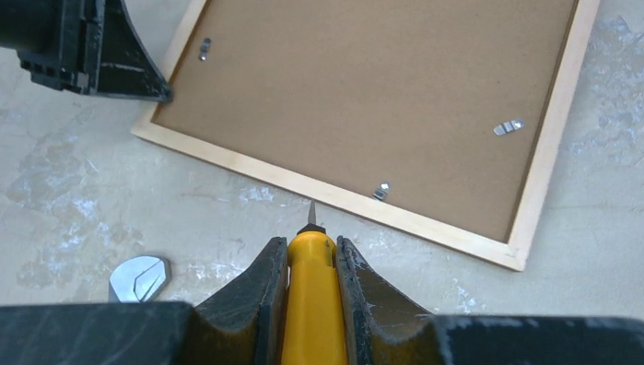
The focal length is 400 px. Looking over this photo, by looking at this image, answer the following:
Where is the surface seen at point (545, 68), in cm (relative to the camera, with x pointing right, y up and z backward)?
(17.7, 9.0, -31.4)

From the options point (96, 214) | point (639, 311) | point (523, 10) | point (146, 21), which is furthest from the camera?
point (146, 21)

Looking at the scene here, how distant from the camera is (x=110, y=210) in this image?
1.169 feet

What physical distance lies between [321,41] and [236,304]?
304 mm

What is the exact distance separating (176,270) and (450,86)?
272 millimetres

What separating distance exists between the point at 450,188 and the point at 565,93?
117 millimetres

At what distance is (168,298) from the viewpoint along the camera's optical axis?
331 mm

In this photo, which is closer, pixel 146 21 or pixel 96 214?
pixel 96 214

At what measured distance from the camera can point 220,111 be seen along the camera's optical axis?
1.153 ft

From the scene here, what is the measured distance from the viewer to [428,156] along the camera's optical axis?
1.031 feet

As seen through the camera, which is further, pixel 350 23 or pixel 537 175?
pixel 350 23

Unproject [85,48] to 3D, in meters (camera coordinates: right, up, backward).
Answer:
(-0.162, 0.092, -0.270)

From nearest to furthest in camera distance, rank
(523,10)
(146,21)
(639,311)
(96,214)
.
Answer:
(639,311) < (523,10) < (96,214) < (146,21)

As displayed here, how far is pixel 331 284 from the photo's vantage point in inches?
4.44

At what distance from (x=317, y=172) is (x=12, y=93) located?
0.334 m

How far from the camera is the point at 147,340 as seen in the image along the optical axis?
3.2 cm

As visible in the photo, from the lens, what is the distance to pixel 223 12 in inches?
14.62

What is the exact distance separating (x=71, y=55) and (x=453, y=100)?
0.915 feet

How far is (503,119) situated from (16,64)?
0.477m

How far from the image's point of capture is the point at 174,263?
337mm

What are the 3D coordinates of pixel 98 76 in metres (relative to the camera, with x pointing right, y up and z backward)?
(-0.166, 0.079, -0.293)

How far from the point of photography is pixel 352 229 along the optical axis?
1.047ft

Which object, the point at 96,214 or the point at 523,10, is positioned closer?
the point at 523,10
